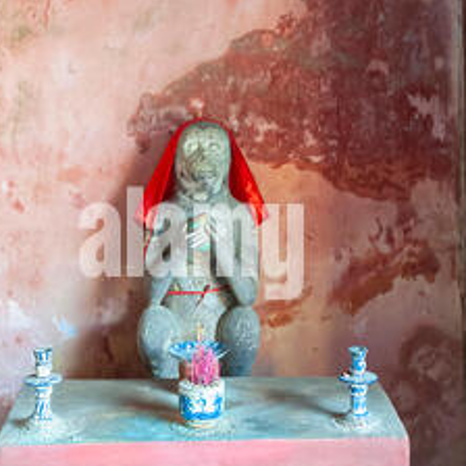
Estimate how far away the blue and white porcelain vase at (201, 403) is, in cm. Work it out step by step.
Edges: (199, 384), (199, 429)
Real size ≈ 14.7 cm
Size in pixels = 429 - 384 = 45 px
Focal length ≈ 780 px
Depth = focal length · real size / size in pixels = 780 · 14.7 / 45 = 254.8 cm
